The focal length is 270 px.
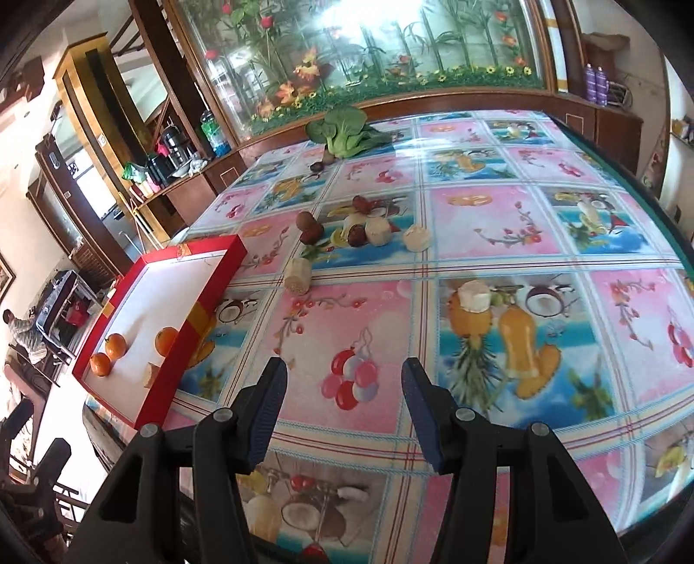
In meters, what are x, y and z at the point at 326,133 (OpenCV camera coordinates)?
(-0.032, -0.289, 0.422)

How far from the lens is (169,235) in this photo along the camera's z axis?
1.783 metres

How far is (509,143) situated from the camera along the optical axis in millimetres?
337

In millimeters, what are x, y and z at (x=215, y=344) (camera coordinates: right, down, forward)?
(-122, 48, 230)

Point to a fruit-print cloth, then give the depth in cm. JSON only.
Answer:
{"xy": [477, 226], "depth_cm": 22.7}

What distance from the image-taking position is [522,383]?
0.125m

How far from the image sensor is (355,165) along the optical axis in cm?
41.2

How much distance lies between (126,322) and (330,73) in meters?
1.323

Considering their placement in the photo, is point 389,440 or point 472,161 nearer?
point 389,440

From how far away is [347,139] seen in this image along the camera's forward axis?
1.384 ft

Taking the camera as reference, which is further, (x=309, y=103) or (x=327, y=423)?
(x=309, y=103)

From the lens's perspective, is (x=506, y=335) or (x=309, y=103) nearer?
(x=506, y=335)

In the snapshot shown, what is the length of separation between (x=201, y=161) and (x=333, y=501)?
64.12 inches

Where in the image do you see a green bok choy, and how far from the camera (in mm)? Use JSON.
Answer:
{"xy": [345, 130], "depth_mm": 411}

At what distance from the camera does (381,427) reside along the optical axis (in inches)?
5.48

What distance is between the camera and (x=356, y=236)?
25.1 centimetres

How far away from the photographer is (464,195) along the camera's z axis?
266mm

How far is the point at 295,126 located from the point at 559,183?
1.242m

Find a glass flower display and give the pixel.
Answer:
[347, 52]

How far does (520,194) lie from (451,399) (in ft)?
0.887
